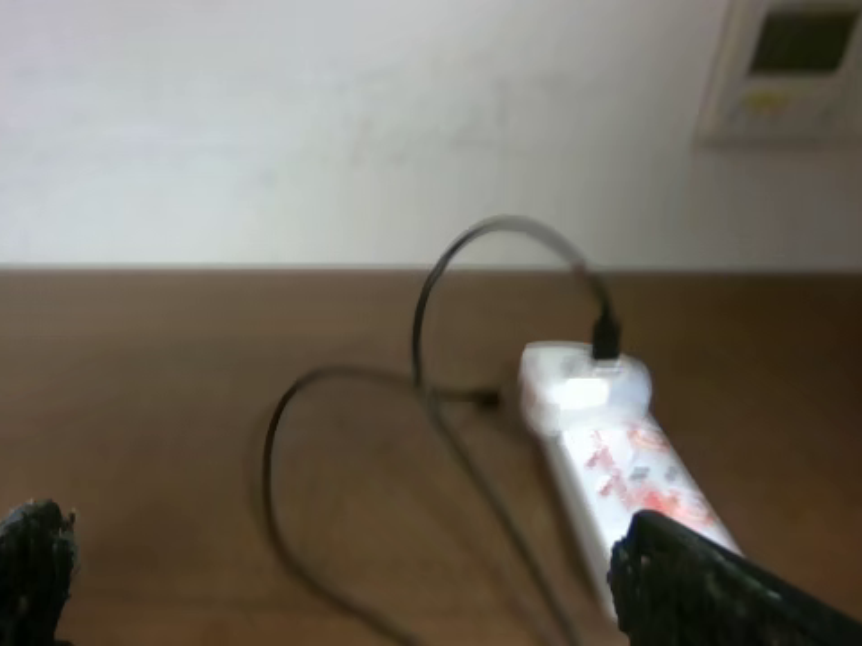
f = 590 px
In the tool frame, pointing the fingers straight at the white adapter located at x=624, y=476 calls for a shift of 14.7 cm right and 13.5 cm down.
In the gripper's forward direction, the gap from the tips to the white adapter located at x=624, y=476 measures 17.9 cm.
